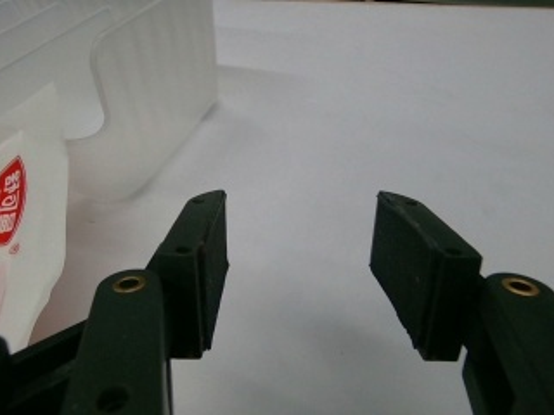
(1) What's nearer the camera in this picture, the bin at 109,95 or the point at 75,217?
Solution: the bin at 109,95
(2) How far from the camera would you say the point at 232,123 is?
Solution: approx. 26.7 centimetres
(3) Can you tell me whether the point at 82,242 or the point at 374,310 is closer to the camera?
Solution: the point at 374,310
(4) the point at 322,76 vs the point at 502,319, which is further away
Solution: the point at 322,76
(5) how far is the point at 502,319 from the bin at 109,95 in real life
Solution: approx. 17.3 centimetres
